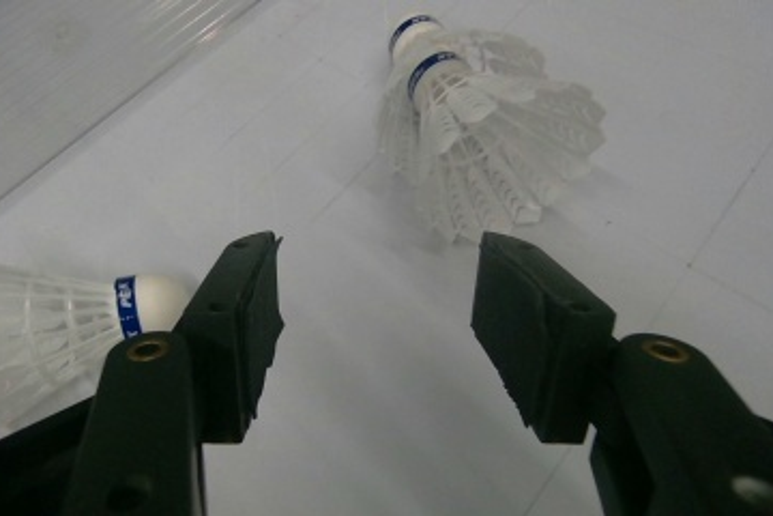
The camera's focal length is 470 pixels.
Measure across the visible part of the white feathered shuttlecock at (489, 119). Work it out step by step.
True size ≈ 7.2 cm
Opposite edges: (463, 236), (509, 35)
Size in pixels = √((509 − 463)² + (236 − 35)²) = 206 px
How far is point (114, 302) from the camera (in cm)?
15.5
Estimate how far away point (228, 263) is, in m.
0.089
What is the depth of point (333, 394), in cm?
16.0
